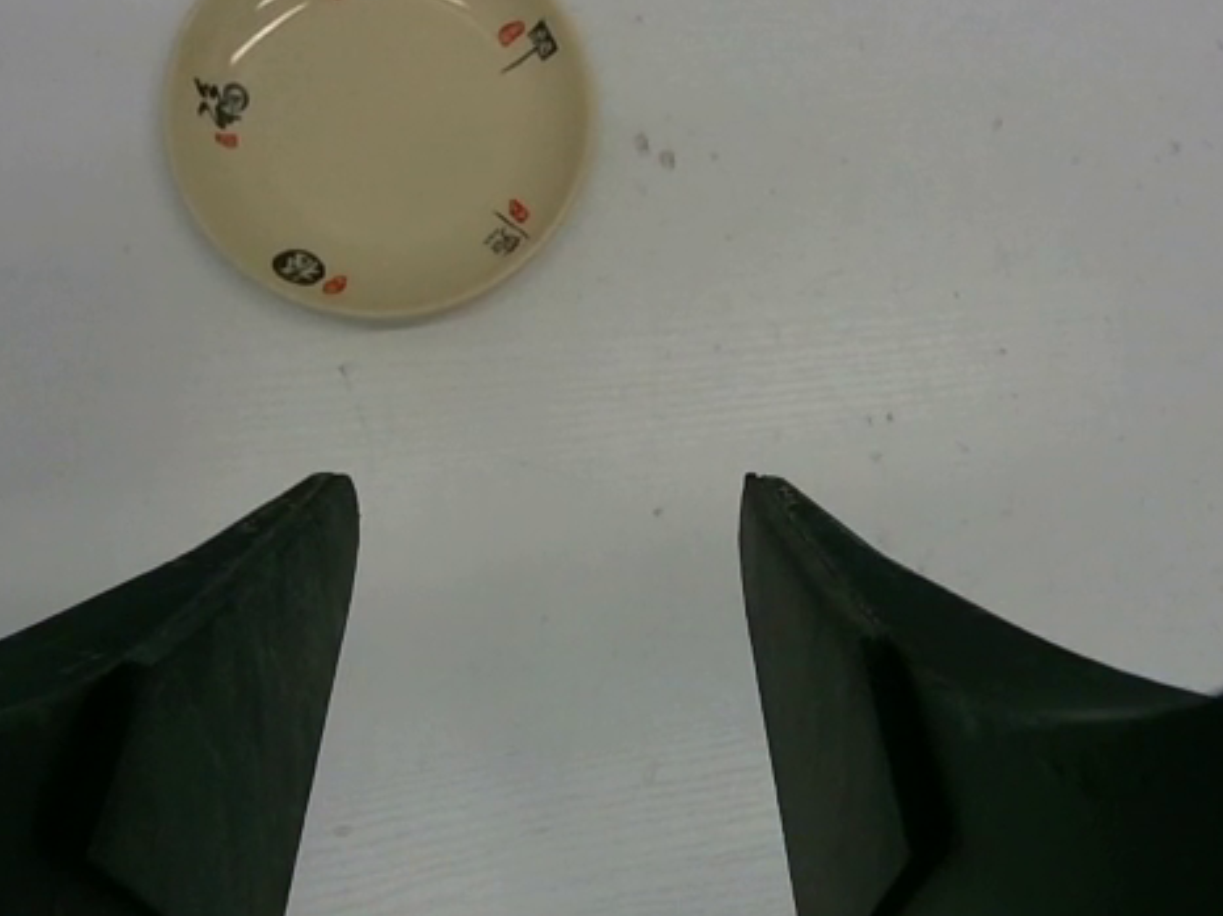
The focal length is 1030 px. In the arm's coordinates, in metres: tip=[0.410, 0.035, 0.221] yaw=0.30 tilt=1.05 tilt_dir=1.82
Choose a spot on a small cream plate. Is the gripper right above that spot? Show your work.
Small cream plate: pixel (381, 90)
Going straight down, the gripper lands at: (516, 533)
Offset right in the image ~ -0.051 m
Offset up in the image ~ 0.158 m
Image right, in the arm's axes = (cos(yaw), sin(yaw)) = (cos(0.30), sin(0.30)) = (0.955, 0.296)
Image up, in the arm's axes = (-sin(yaw), cos(yaw)) = (-0.296, 0.955)
Move = offset right * image right + offset up * image up = -0.051 * (0.955, 0.296) + 0.158 * (-0.296, 0.955) = (-0.095, 0.136) m
Goal = tip + move = (0.410, 0.035) + (-0.095, 0.136) = (0.315, 0.171) m
Length of the move = sqrt((-0.095)**2 + 0.136**2) = 0.166 m
Lined up (within 0.02 m)? 0.166 >= 0.02, so no
